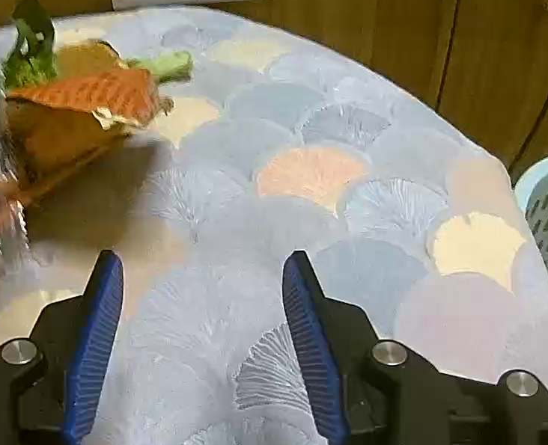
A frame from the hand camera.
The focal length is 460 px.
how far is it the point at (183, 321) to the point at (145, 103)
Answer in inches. Approx. 3.4 in.
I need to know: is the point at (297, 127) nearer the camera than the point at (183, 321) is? Nope.
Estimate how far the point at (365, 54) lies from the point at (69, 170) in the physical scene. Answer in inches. Approx. 14.7 in.
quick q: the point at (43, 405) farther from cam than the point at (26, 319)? Nope.
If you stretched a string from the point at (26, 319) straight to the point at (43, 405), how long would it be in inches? Approx. 4.5 in.
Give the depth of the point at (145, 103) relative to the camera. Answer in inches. Approx. 6.7 in.
